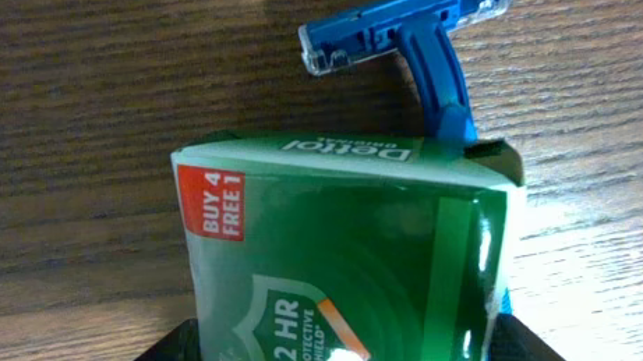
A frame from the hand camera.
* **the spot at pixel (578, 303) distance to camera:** 12.1 cm
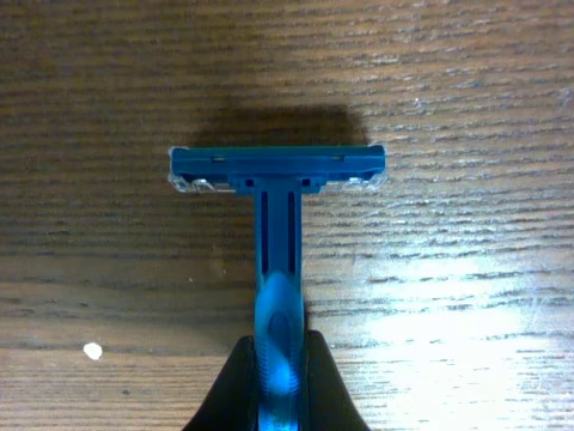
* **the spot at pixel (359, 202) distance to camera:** 9.0 cm
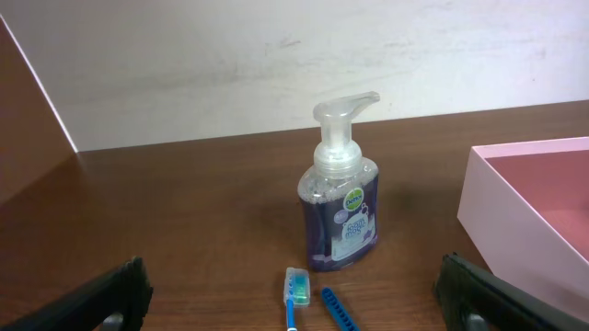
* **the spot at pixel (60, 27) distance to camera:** 55.1 cm
